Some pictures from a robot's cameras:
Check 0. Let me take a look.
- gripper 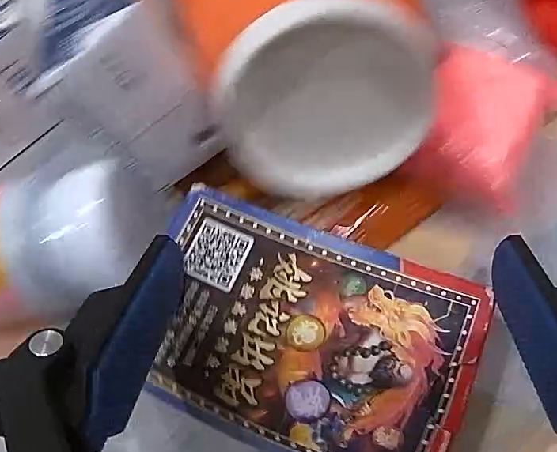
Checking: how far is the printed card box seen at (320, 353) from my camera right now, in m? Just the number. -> 0.113
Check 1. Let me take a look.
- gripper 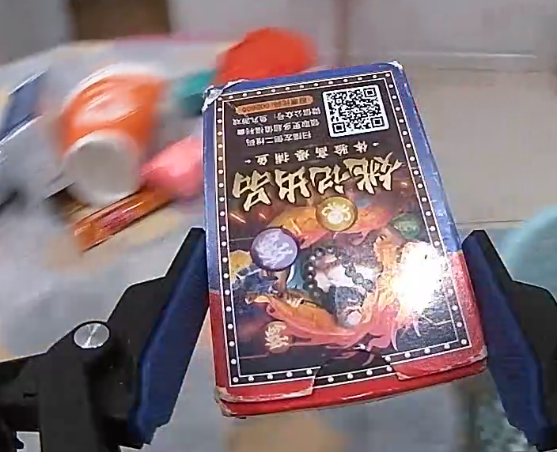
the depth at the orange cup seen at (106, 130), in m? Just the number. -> 0.308
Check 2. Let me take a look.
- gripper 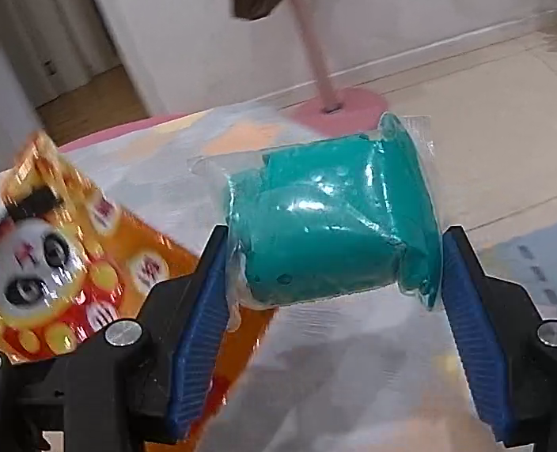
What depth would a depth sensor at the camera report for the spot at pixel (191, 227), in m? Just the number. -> 0.294
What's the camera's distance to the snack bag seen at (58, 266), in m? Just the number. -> 0.147
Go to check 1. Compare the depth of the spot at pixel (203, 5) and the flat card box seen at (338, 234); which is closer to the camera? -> flat card box seen at (338, 234)
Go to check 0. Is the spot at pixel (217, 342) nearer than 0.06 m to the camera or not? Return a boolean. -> False
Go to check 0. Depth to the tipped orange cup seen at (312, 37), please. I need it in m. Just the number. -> 0.095
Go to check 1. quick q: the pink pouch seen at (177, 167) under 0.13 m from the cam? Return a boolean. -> False
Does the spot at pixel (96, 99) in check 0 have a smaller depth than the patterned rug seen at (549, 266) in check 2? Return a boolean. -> True
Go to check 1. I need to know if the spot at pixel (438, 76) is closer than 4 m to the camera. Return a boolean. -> True
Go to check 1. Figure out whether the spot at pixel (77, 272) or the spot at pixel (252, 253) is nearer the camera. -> spot at pixel (252, 253)
